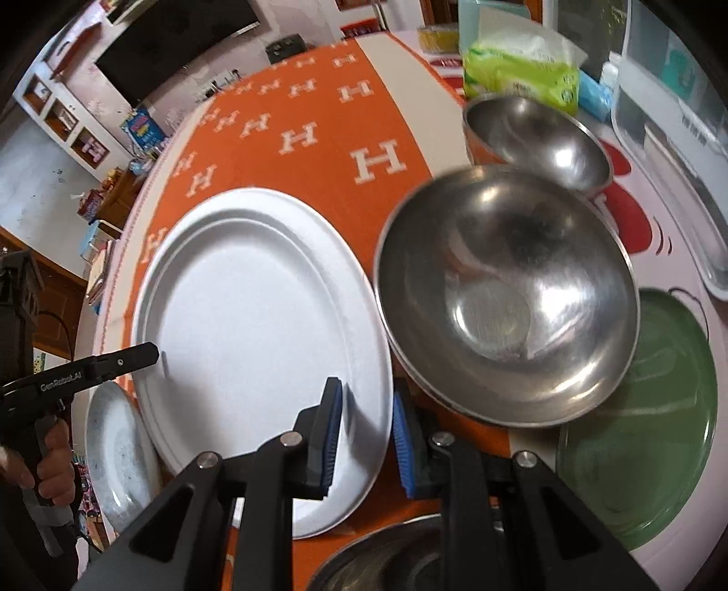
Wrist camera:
How do point x=452, y=386 and point x=179, y=461 compare, which is closer to the camera?
It looks like point x=452, y=386 is nearer.
How do point x=392, y=118 and point x=357, y=82 compare, which is closer to the camera?
It looks like point x=392, y=118 is nearer.
How do point x=515, y=106 and point x=151, y=227 compare, which is closer to the camera?
It looks like point x=515, y=106 is nearer.
Straight-line distance, point x=452, y=386 to point x=151, y=227?
Around 16.6 inches.
Guess how far point x=501, y=419 is from the lens.
3.3 inches, roughly.
Estimate the distance that separates point x=392, y=118 and point x=179, y=461.
14.3 inches
Point x=515, y=106 is how far from point x=357, y=82?
Around 10.2 inches, point to point.
